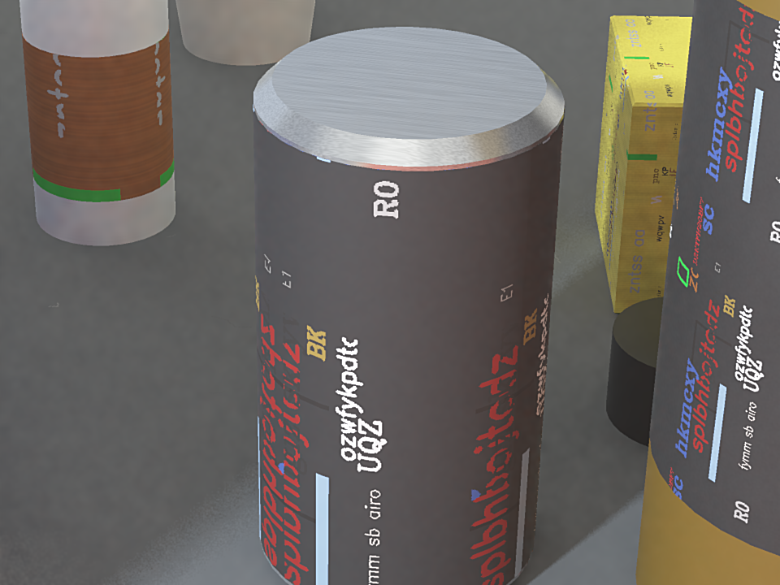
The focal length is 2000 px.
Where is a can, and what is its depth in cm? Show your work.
Position in the image: (403, 305)
Endpoints: (256, 305), (550, 305)
Span in pixels = 550 - 256 = 294 px
True span ≈ 6.4 cm
Distance from the camera = focal length × true span / span in pixels = 2000 × 6.4 / 294 = 43.5 cm
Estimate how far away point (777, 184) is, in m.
0.38
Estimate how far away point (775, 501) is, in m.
0.41
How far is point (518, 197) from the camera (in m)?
0.41
